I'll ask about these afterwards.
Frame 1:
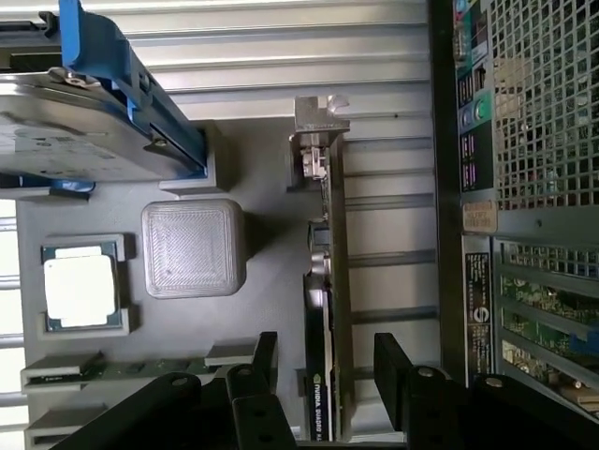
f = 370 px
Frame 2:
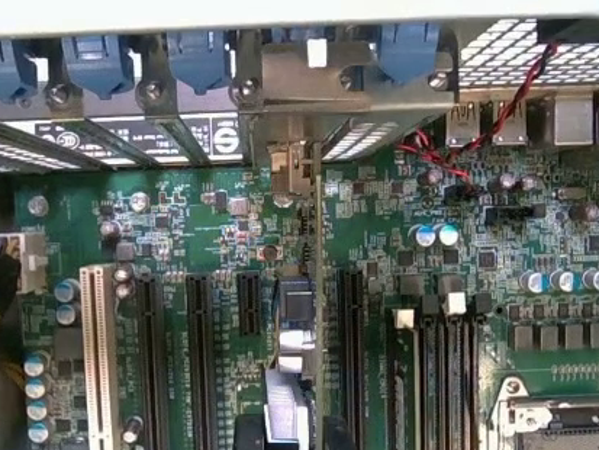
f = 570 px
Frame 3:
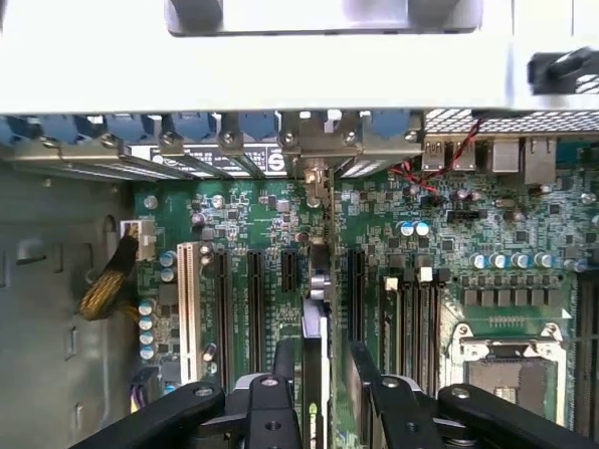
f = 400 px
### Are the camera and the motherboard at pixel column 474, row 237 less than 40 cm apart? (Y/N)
Y

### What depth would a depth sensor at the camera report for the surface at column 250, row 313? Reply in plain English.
The distance between the camera and the surface at column 250, row 313 comes out to 24.3 cm.

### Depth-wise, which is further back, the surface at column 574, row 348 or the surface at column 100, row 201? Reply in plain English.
In terms of distance to the camera, between the surface at column 574, row 348 and the surface at column 100, row 201 the larger belongs to the surface at column 574, row 348.

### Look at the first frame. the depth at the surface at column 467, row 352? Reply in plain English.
The surface at column 467, row 352 sits 23.9 cm from the camera.

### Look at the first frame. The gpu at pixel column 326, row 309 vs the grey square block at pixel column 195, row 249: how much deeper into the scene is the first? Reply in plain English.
Along the optical axis, the gpu at pixel column 326, row 309 is offset behind the grey square block at pixel column 195, row 249 by 6.8 cm.

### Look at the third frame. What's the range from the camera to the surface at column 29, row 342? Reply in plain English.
The image puts the surface at column 29, row 342 at a depth of 15.6 cm.

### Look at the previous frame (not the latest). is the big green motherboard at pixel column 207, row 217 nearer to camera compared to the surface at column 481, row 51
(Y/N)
N

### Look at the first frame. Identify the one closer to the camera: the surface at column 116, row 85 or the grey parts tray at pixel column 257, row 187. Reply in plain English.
Out of the surface at column 116, row 85 and the grey parts tray at pixel column 257, row 187, closest to the camera is the surface at column 116, row 85.

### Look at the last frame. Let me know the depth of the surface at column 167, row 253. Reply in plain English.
From where the picture was taken, the surface at column 167, row 253 is about 23.8 cm away.

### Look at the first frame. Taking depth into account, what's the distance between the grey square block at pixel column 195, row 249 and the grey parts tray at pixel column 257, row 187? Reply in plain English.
The grey square block at pixel column 195, row 249 and the grey parts tray at pixel column 257, row 187 sit about 14.4 cm from each other.

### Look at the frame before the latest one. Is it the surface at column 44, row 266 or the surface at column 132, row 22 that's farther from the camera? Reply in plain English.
Given the surface at column 44, row 266 and the surface at column 132, row 22, the farther one from the lens is the surface at column 44, row 266.

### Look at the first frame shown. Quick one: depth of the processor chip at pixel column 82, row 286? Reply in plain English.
Relative to the camera, the processor chip at pixel column 82, row 286 sits at a depth of 22.5 cm.

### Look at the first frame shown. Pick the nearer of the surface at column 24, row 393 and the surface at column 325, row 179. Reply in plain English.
Out of the surface at column 24, row 393 and the surface at column 325, row 179, closest to the camera is the surface at column 325, row 179.

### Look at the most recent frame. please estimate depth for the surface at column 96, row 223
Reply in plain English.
As far as I can tell, the surface at column 96, row 223 is 21.0 cm from the camera.

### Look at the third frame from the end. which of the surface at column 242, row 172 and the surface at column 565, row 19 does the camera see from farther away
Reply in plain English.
Comparing the surface at column 242, row 172 with the surface at column 565, row 19, the object at greater depth is the surface at column 242, row 172.

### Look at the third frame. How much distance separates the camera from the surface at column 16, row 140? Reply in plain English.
The surface at column 16, row 140 lies at roughly 12.8 cm from the camera.

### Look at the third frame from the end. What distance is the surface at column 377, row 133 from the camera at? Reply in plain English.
The depth of the surface at column 377, row 133 is 25.4 cm.

